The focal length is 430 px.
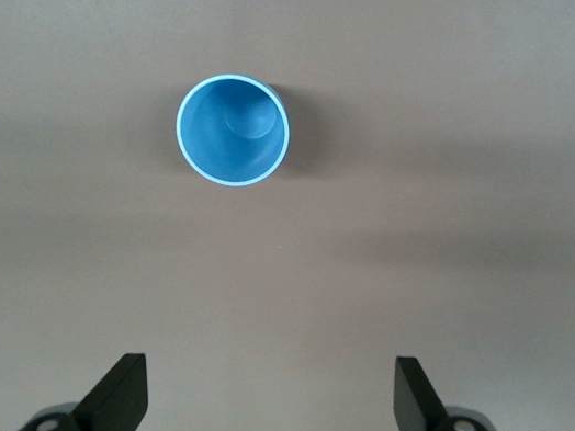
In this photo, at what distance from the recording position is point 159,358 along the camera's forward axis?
1.641ft

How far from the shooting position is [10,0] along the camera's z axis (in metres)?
0.370

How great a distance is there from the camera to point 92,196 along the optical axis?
1.418ft

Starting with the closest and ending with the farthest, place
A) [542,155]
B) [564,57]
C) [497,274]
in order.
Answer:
[564,57] < [542,155] < [497,274]

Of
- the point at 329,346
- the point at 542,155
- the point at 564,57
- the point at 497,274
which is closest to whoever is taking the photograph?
the point at 564,57

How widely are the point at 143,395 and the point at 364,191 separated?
0.304 meters

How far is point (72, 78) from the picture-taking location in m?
0.391

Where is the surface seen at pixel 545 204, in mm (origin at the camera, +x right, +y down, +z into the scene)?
(253, -11, 404)

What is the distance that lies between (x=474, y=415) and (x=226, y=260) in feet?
1.157

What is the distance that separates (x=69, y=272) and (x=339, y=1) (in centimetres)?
38.7

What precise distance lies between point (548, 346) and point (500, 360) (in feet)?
0.175

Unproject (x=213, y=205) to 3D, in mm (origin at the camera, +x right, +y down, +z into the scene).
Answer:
(-74, -10, 428)

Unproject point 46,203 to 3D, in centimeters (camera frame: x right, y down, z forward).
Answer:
(-24.5, -1.2, 43.8)

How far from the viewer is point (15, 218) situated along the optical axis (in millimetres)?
447

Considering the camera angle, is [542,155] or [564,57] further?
[542,155]

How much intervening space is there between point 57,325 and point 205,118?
31.5cm

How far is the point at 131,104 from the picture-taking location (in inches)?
15.62

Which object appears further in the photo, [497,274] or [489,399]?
[489,399]

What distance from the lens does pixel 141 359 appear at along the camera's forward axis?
0.154 m

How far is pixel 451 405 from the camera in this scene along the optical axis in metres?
0.500

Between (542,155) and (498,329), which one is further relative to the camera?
(498,329)

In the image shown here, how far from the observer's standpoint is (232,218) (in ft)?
1.415

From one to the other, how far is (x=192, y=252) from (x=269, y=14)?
24.3 centimetres
